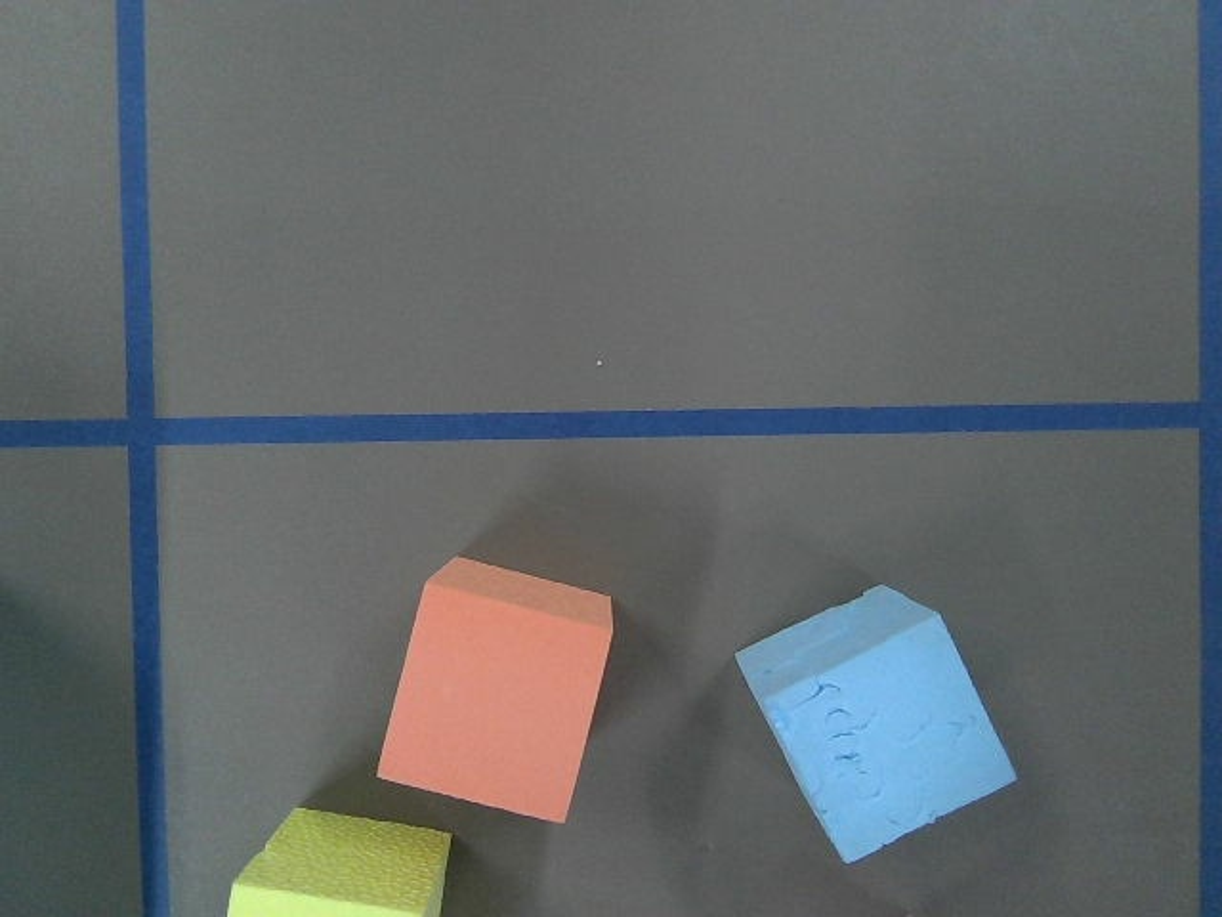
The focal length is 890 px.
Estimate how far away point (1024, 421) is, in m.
0.33
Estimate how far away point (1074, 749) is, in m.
0.34
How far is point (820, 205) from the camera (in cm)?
32.8
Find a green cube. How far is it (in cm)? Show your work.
Position in the image: (329, 864)
Edges: (251, 862), (445, 862)
Size in the image = 445 − 251 = 194 px
True size ≈ 6.4 cm
Depth = focal length × true size ÷ size in the image = 890 × 6.4 ÷ 194 = 29.4 cm
